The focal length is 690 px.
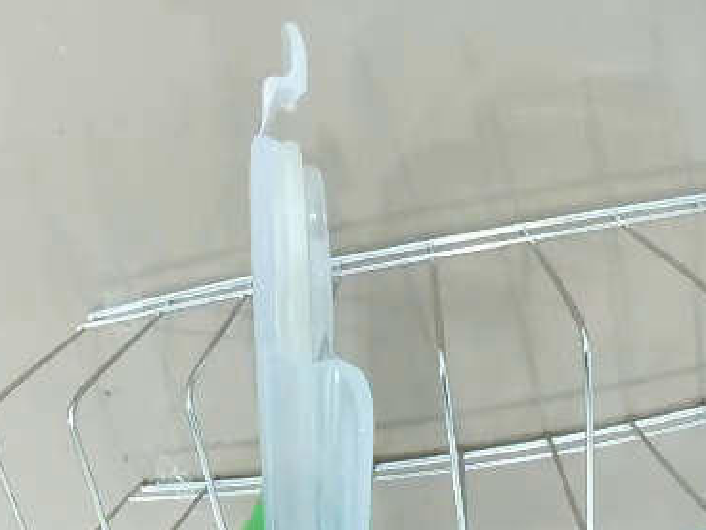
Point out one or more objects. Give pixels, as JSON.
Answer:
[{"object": "clear plastic lid", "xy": [293, 418]}, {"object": "wire rack", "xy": [588, 437]}]

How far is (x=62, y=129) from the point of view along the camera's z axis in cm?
27.5

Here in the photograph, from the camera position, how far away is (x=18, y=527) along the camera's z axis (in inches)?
12.74

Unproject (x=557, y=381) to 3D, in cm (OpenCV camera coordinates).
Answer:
(8.6, 4.7, 28.0)

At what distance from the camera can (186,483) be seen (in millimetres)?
306

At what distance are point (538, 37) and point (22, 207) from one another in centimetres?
22.8

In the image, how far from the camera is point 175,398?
0.297 m

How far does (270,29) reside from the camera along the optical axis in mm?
260

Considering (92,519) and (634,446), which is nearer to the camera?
(634,446)

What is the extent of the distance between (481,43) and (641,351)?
14.0 centimetres

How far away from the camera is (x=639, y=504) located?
11.38 inches

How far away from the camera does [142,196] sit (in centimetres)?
27.8

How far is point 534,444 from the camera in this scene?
28.5 cm

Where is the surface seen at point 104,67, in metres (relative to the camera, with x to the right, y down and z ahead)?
(-0.101, -0.083, 0.268)

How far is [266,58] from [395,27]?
0.167ft

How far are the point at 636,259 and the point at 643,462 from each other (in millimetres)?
92

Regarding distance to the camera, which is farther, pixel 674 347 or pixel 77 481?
pixel 77 481

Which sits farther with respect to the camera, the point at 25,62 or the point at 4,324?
the point at 4,324
